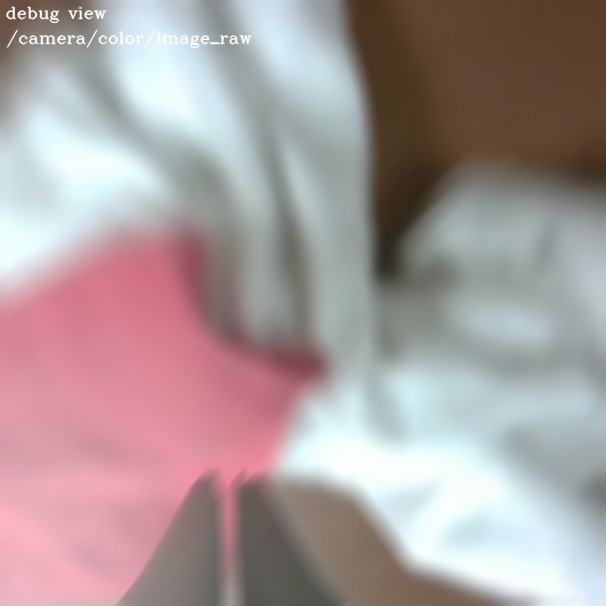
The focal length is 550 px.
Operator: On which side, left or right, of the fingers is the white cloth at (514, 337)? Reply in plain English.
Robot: For the white cloth at (514, 337), it's right.
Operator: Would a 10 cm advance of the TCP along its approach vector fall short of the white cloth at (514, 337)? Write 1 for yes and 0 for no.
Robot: 0
